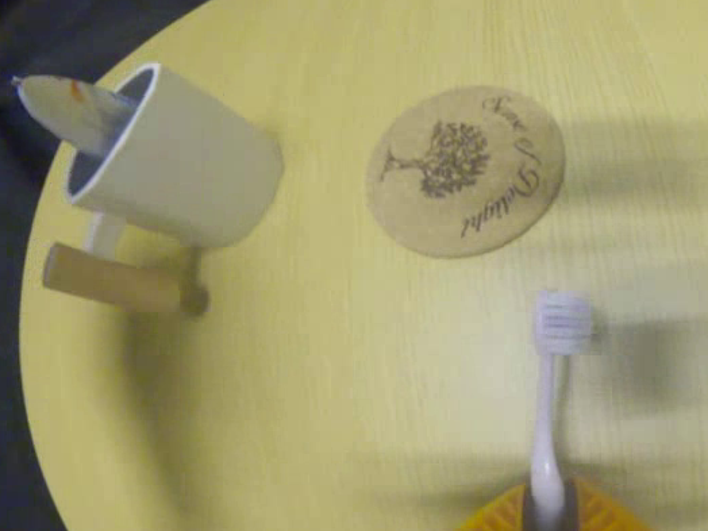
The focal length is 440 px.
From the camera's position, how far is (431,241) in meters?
0.230

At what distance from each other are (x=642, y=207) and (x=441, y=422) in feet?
0.530

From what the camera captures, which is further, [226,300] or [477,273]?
[226,300]

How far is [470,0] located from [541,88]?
12.6 cm

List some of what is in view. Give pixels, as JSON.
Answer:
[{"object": "toothbrush", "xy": [550, 410]}, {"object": "toothpaste", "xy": [68, 110]}]

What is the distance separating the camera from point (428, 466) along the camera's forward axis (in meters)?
0.199

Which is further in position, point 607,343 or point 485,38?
point 485,38

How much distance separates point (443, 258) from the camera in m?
0.225

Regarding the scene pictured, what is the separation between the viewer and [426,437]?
0.669ft

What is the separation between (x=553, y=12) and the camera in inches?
9.45

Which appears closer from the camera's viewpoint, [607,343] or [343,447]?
[607,343]

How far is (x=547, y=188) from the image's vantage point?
206 mm

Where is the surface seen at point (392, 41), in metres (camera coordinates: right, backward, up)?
(0.009, -0.295, 0.192)

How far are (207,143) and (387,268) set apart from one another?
0.430 feet

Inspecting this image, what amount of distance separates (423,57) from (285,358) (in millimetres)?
240

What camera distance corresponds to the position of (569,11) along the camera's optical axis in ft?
0.769

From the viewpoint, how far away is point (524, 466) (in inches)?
6.88

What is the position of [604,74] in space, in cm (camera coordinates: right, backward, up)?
(13.5, -21.0, 13.8)
